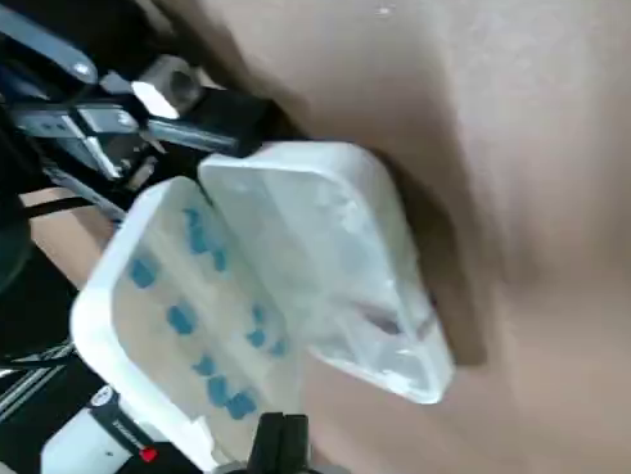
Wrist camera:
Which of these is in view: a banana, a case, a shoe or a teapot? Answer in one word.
Case
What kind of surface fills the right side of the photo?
It is a plain, smooth, light brown surface.
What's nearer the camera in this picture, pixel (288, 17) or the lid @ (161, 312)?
pixel (288, 17)
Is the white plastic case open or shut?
It is open.
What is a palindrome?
A palindrome is a word or phrase that reads the same forwards and backwards.
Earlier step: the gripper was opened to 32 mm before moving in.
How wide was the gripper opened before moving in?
32 mm
